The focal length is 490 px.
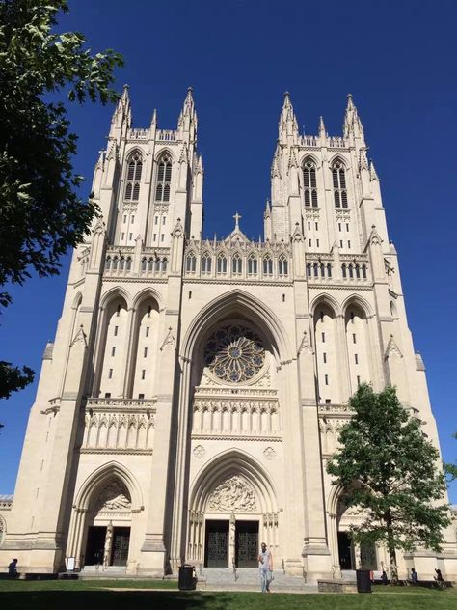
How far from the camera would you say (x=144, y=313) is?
38219 mm

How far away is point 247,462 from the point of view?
109 feet

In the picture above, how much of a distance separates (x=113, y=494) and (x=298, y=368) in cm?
1480

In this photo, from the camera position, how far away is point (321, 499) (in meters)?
29.8

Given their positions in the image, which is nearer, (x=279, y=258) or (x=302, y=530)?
(x=302, y=530)

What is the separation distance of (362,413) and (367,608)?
10850 millimetres

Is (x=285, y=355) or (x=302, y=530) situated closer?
(x=302, y=530)

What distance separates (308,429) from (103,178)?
27198 mm

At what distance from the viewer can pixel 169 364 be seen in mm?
33281

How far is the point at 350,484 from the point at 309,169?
30.1 meters

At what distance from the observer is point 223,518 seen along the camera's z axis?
107ft

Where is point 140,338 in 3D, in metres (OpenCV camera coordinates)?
(-6.70, 2.52, 37.16)

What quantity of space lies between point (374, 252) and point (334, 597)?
27.1 metres

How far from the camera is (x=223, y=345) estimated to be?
38.6m

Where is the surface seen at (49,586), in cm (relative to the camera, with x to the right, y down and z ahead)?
(-709, 1115, 1942)

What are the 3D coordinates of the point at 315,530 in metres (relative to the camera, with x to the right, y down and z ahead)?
(5.18, 13.37, 29.08)

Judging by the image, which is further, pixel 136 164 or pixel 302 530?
pixel 136 164

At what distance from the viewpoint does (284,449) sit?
33375 millimetres

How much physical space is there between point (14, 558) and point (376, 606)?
22.5 m

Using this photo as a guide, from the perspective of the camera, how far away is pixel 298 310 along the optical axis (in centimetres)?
3638

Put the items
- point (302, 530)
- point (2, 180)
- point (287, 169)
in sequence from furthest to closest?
point (287, 169) > point (302, 530) > point (2, 180)

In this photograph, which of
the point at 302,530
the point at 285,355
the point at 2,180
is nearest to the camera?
the point at 2,180

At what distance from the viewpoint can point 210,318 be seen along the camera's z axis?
122ft
